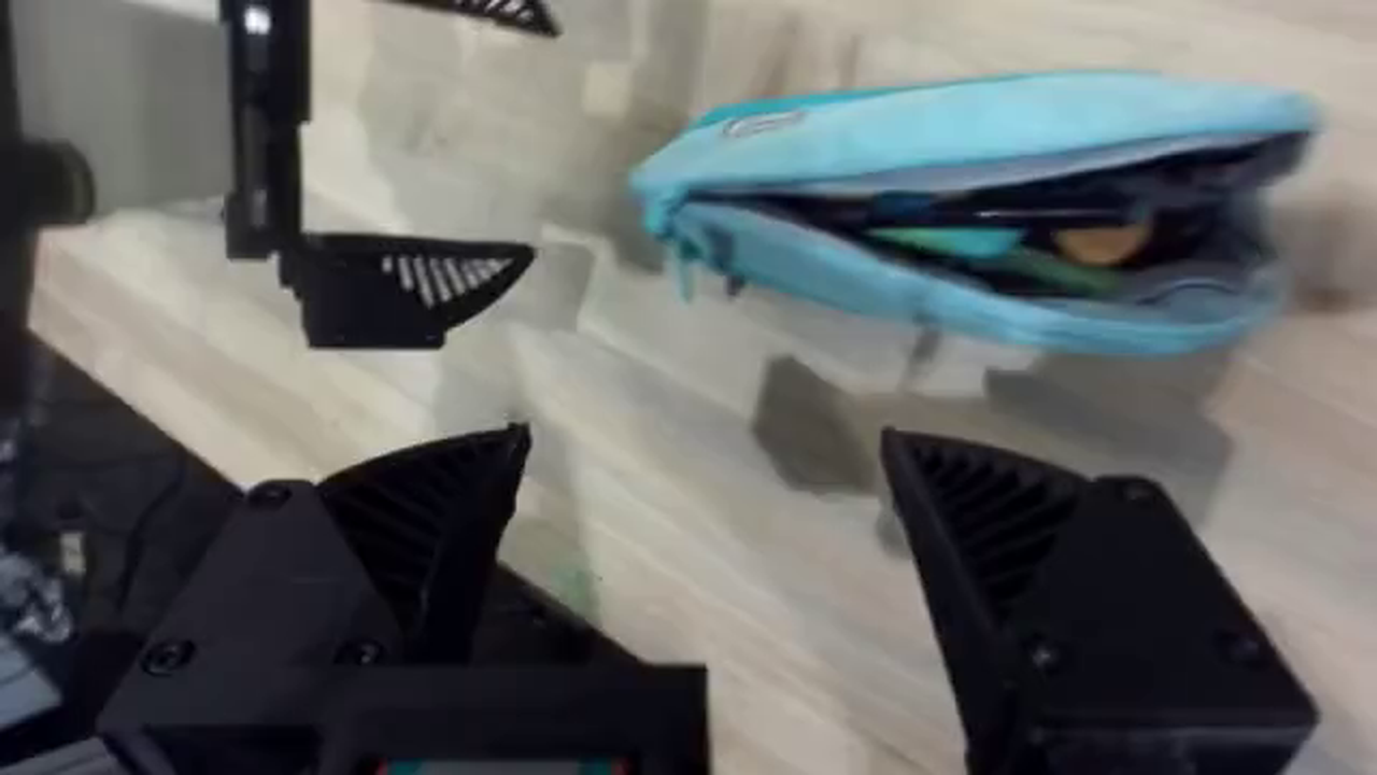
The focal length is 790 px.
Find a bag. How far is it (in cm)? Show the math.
Location: (900, 203)
Edge pixels: (633, 182), (1260, 222)
Size in pixels = sqrt((1260 - 633)^2 + (222 - 182)^2) = 628 px
True size: about 22.5 cm
Distance from the camera = focal length * true size / size in pixels = 790 * 22.5 / 628 = 28.3 cm
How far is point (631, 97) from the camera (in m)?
0.392
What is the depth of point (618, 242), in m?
0.405
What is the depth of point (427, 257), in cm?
33.2
